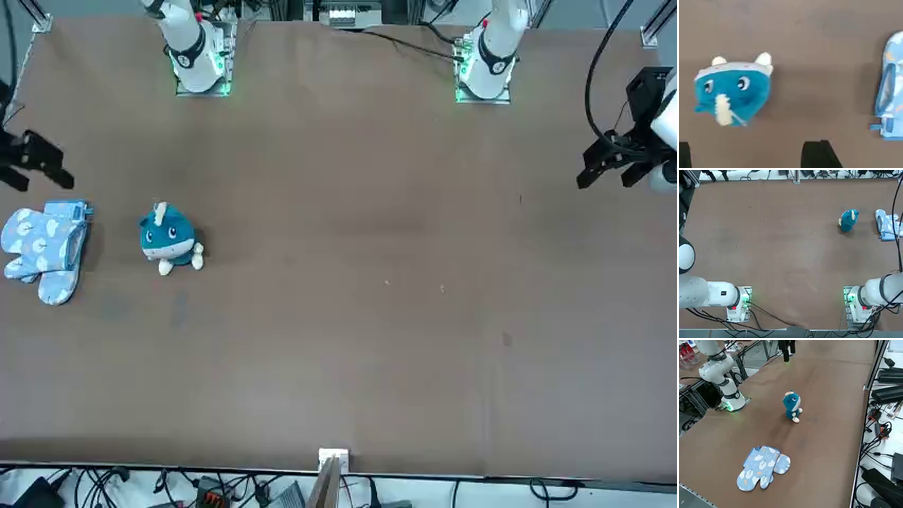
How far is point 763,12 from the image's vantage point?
577 millimetres

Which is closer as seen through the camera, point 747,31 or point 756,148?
point 747,31

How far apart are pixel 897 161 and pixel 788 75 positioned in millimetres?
357

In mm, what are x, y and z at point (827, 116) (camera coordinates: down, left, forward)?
(78, -86, 650)

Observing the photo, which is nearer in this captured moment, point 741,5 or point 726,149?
point 741,5

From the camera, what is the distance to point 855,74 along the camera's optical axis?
63.2 centimetres

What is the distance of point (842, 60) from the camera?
0.621 meters

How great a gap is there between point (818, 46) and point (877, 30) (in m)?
0.140

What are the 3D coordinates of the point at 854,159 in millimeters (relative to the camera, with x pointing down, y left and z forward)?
(188, -158, 684)

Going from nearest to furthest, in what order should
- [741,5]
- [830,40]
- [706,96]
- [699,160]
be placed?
1. [706,96]
2. [741,5]
3. [830,40]
4. [699,160]

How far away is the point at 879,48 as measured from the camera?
62.3 cm

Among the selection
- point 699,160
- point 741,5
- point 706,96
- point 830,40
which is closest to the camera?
point 706,96

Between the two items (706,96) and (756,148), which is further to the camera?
(756,148)

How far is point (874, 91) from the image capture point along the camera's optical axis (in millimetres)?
646

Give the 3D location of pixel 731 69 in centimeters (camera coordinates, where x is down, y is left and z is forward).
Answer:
(-2.7, 10.5, 45.1)

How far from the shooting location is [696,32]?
572mm

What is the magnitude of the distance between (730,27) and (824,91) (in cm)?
26.7

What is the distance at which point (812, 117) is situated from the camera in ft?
2.124

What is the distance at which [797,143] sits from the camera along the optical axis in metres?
0.660

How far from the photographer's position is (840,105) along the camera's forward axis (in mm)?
647

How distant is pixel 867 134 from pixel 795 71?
9.43 inches

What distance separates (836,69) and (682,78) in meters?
0.364

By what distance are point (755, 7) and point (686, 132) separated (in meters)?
0.346
